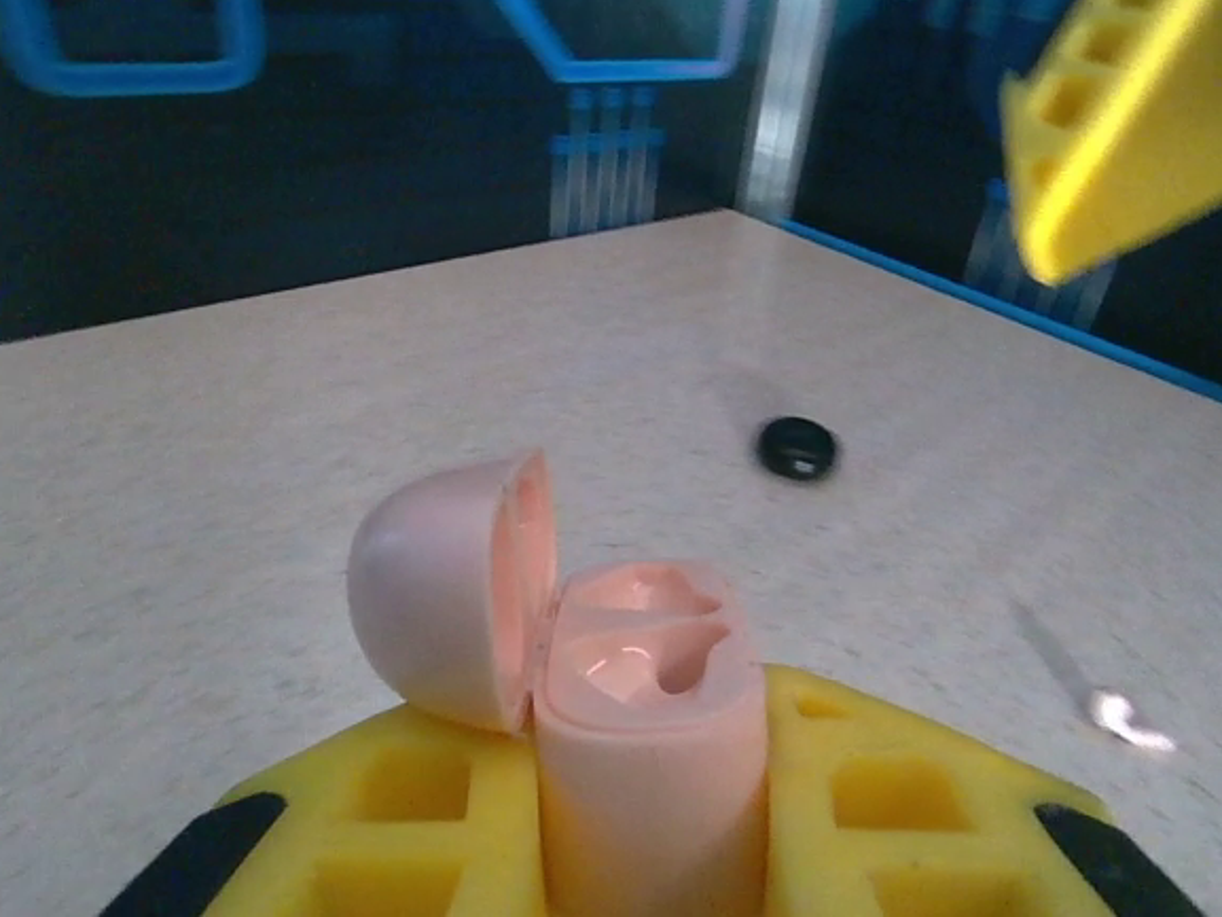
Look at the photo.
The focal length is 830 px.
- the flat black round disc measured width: 2 in
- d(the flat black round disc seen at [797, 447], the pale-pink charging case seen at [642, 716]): 16 in
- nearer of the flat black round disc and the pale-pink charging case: the pale-pink charging case
